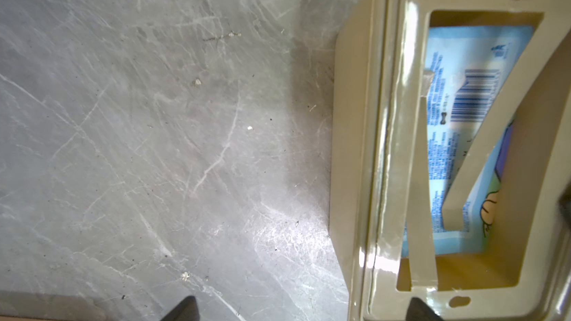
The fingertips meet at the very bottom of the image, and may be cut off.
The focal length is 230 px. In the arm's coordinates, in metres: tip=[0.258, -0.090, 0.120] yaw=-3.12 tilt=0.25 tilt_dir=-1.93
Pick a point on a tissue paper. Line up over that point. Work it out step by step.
Tissue paper: at (467, 105)
Where the gripper would land: (286, 208)
Gap right in the picture ≈ 0.099 m
Gap up in the picture ≈ 0.079 m
Picture right, in the arm's axes = (cos(yaw), sin(yaw)) = (cos(-3.12), sin(-3.12)) = (-1.000, -0.022)
Picture up, in the arm's axes = (-sin(yaw), cos(yaw)) = (0.022, -1.000)
Move = gap right × picture right + gap up × picture up = 0.099 × (-1.000, -0.022) + 0.079 × (0.022, -1.000) = (-0.097, -0.081) m
Target = tip + move = (0.258, -0.090) + (-0.097, -0.081) = (0.161, -0.171) m
Length of the move = √((-0.097)² + (-0.081)²) = 0.126 m
Already lined up (within 0.02 m)? 0.126 ≥ 0.02, so no
